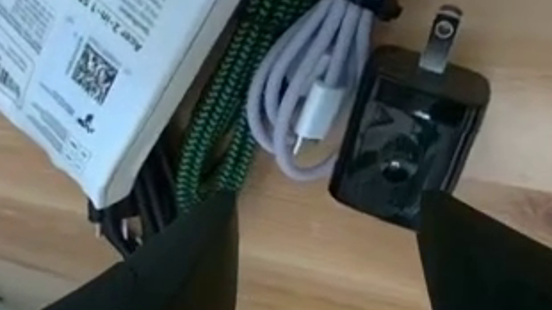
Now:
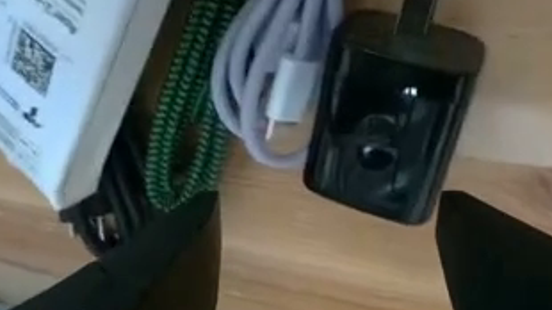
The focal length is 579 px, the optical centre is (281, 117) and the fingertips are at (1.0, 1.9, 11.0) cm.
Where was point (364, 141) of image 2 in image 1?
[390, 157]
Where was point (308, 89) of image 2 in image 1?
[333, 112]
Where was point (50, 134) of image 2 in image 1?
[102, 138]
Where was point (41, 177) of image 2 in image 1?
[86, 177]
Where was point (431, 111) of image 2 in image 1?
[447, 134]
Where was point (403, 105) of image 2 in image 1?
[424, 128]
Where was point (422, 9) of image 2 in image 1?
[442, 50]
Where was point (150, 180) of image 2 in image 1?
[181, 187]
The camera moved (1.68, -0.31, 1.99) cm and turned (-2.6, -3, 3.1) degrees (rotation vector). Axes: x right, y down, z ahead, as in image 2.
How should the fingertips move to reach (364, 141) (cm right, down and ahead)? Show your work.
Same point in image 1: (390, 157)
Lens distortion: small
Corrected for the turn = (390, 157) rotated by (2.6, 3, -3.1) degrees = (423, 124)
Shift in x = 423 − 364 = 59 px
Pixels from centre = 423 − 281 = 142 px
Depth = (focal length × move right − pixels from centre × move ahead) ÷ shift = (579 × 1.68 − 142 × 1.99) ÷ 59 = (972.72 − 282.58) ÷ 59 = 690.14 ÷ 59 = 11.7 cm
Right of the camera = (x − centre x) × depth ÷ focal length = (364 − 281) × 11.7 ÷ 579 = 1.7 cm
Down from the camera = (y − centre y) × depth ÷ focal length = (141 − 117) × 11.7 ÷ 579 = 0.5 cm
From the fingertips = (right, down, depth) − fingertips = (1.7, 0.5, 11.7) − (1.0, 1.9, 11.0) = (0.7, -1.4, 0.7) cm
Between the fingers? maybe
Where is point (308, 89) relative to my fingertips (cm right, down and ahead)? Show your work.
Same point in image 1: (333, 112)
Lens distortion: small
Corrected for the turn = (333, 112) rotated by (2.6, 3, -3.1) degrees = (363, 82)
Shift in x = 363 − 308 = 55 px
Pixels from centre = 363 − 281 = 82 px
Depth = (focal length × move right − pixels from centre × move ahead) ÷ shift = (579 × 1.68 − 82 × 1.99) ÷ 55 = (972.72 − 163.18) ÷ 55 = 809.54 ÷ 55 = 14.7 cm
Right of the camera = (x − centre x) × depth ÷ focal length = (308 − 281) × 14.7 ÷ 579 = 0.7 cm
Down from the camera = (y − centre y) × depth ÷ focal length = (89 − 117) × 14.7 ÷ 579 = -0.7 cm
From the fingertips = (right, down, depth) − fingertips = (0.7, -0.7, 14.7) − (1.0, 1.9, 11.0) = (-0.3, -2.6, 3.7) cm
Between the fingers? no
